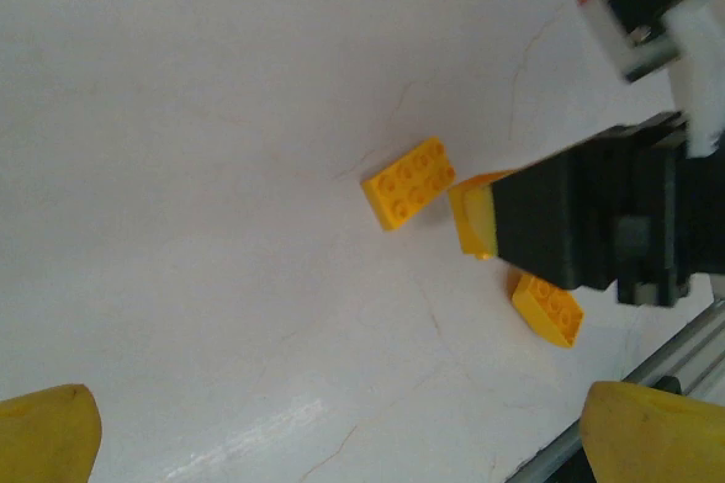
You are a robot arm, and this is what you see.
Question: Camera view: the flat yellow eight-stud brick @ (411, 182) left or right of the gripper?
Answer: right

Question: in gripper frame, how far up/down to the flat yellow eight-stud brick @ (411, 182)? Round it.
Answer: down 3 centimeters

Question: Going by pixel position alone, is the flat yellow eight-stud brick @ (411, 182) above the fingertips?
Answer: yes

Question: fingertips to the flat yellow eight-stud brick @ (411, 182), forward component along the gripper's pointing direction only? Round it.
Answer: 20 centimeters

